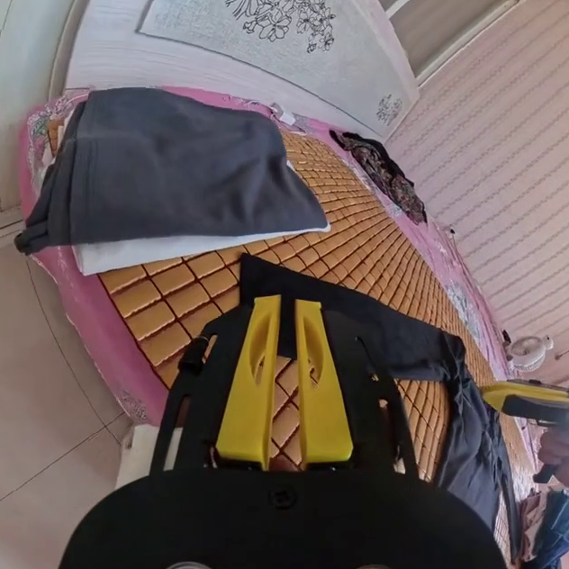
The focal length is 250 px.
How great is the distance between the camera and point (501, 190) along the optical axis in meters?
1.31

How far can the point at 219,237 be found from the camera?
0.26 m

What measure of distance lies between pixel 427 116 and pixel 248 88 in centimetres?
154.6

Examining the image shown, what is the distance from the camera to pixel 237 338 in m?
0.10

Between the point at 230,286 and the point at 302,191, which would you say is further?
the point at 302,191

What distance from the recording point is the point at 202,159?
26.2 cm

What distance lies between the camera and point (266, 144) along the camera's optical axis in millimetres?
350

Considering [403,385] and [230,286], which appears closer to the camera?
[230,286]

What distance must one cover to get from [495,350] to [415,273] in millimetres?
817

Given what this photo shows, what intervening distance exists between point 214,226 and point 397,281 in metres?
0.45

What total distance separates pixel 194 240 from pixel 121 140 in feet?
0.44

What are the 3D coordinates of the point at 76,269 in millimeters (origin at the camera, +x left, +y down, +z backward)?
(181, -15, -177)

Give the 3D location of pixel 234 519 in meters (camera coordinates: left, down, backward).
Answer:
(0.011, 0.048, -0.038)

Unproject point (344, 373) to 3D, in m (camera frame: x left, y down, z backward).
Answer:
(-0.020, 0.030, -0.080)

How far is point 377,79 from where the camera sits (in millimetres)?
897

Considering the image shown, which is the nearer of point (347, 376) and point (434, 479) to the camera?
point (347, 376)

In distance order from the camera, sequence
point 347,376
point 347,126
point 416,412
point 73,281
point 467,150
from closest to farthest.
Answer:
point 347,376 → point 73,281 → point 416,412 → point 347,126 → point 467,150

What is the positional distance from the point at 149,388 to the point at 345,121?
1.28 metres

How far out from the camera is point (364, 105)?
3.362 feet

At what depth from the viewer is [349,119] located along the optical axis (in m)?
1.06

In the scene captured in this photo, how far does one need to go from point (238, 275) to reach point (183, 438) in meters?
0.22

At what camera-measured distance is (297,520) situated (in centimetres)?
3.8

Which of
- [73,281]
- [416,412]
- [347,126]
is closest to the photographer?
[73,281]
